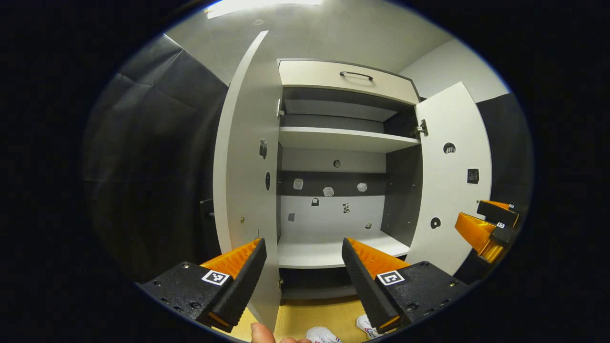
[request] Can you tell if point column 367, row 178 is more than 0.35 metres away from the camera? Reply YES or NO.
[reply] YES.
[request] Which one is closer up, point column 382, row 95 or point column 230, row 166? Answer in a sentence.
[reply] I'd say point column 230, row 166.
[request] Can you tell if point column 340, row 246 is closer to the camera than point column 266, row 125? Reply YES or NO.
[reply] NO.
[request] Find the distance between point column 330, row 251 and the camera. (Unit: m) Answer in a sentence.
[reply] It's 0.495 metres away.
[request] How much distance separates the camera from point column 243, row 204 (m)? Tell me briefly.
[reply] Estimated at 0.160 metres.
